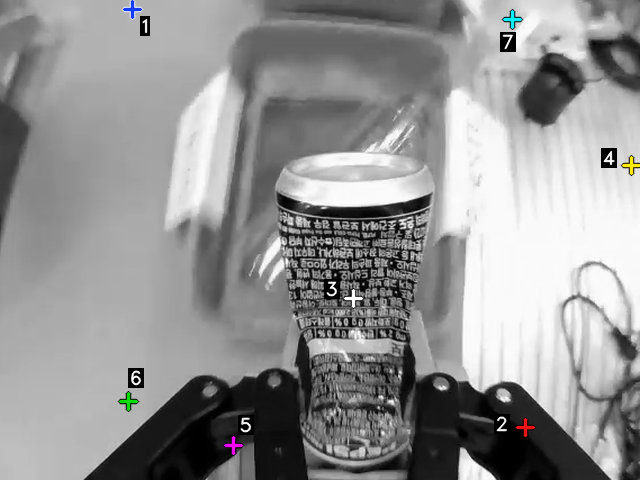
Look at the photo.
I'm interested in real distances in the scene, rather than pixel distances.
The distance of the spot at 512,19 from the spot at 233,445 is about 0.70 m.
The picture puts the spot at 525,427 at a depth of 0.09 m.
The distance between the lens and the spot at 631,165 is 0.57 m.
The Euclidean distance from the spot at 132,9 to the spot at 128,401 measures 0.56 m.
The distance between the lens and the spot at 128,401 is 0.40 m.
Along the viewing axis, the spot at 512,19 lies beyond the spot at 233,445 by 0.44 m.
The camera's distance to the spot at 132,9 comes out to 0.52 m.
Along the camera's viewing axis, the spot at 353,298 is 0.12 m out.
